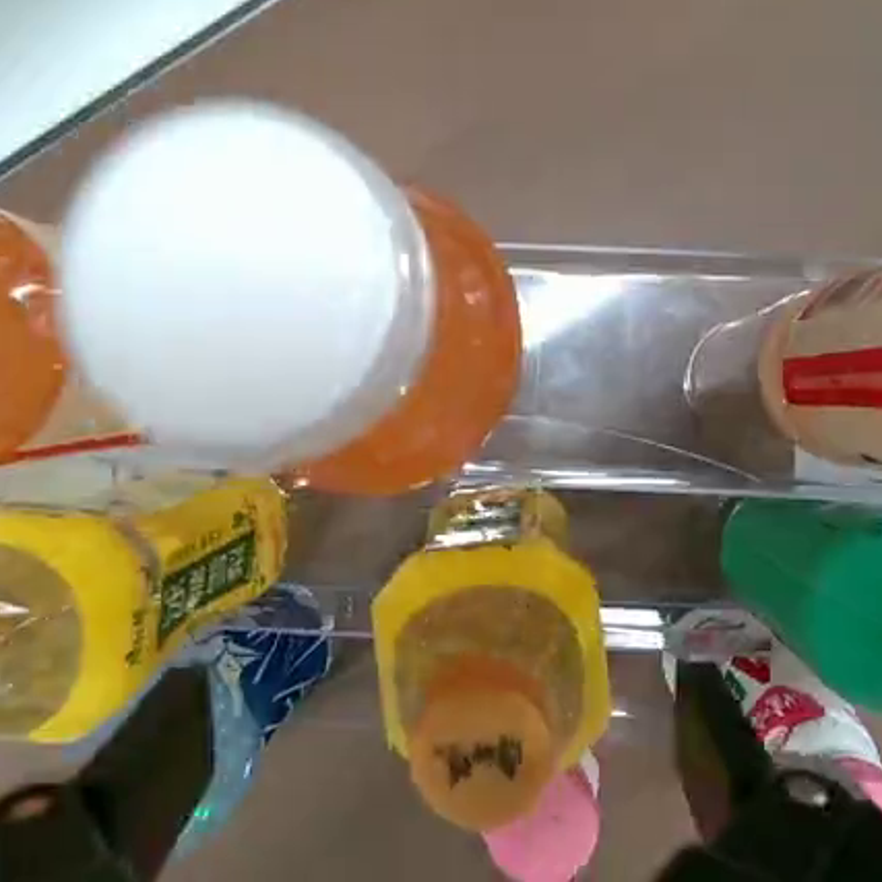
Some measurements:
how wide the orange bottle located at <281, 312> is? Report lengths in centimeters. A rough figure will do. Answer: Around 4 cm, I'd say.
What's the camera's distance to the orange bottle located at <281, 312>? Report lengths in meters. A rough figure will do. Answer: I'd say 0.08 m.
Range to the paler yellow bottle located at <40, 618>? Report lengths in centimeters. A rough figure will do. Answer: Roughly 19 cm.
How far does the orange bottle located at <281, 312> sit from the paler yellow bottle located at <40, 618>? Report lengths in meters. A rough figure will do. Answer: Just about 0.15 m.
